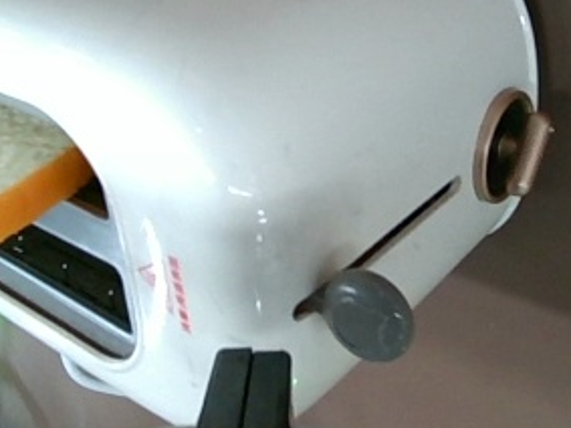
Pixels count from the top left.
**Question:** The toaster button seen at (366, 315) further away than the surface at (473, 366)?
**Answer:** no

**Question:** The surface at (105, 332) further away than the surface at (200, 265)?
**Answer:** yes

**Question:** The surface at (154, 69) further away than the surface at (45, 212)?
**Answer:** no

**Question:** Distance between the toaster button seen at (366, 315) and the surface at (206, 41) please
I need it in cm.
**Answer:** 7.9

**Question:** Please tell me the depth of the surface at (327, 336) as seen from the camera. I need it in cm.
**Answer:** 21.0

